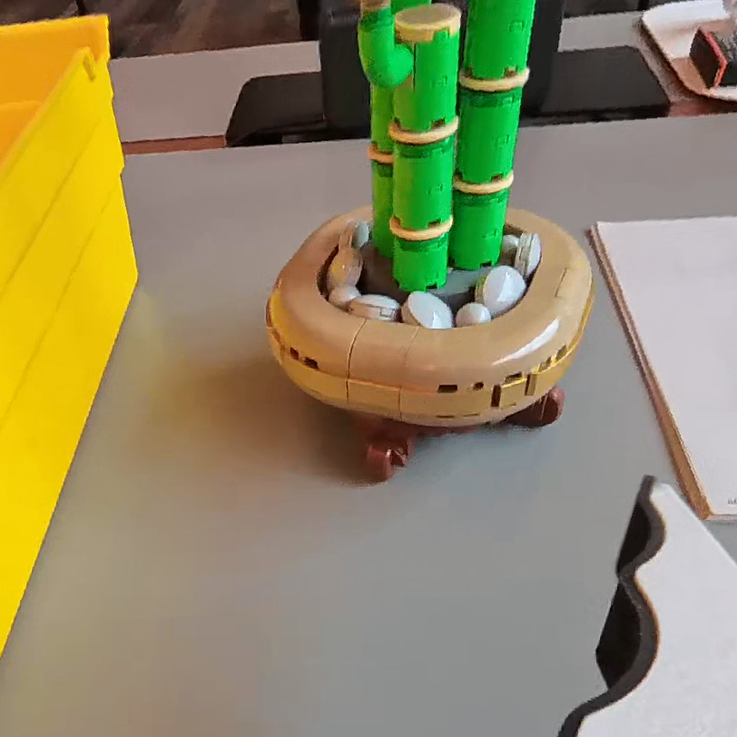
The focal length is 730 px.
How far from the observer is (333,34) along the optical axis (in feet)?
1.450

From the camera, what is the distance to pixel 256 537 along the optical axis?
0.738 ft

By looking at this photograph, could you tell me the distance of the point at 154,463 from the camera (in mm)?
253

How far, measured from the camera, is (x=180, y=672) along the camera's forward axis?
0.185 m

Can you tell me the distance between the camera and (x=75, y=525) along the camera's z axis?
231mm

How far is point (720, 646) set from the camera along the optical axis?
0.088m
